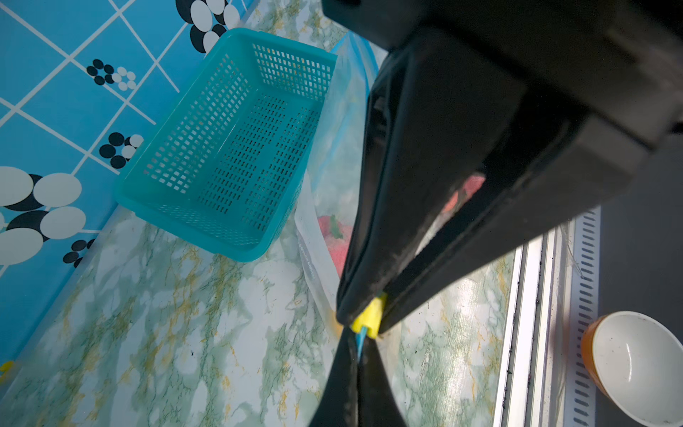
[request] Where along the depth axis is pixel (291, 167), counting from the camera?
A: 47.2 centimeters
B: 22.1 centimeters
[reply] A
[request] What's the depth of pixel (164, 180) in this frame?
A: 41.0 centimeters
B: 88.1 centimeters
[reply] A
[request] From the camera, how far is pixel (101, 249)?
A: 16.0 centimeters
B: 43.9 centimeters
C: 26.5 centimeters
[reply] B
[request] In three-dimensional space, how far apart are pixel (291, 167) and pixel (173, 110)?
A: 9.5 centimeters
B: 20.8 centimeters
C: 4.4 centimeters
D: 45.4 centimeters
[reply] B
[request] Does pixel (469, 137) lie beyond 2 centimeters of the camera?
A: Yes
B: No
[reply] A
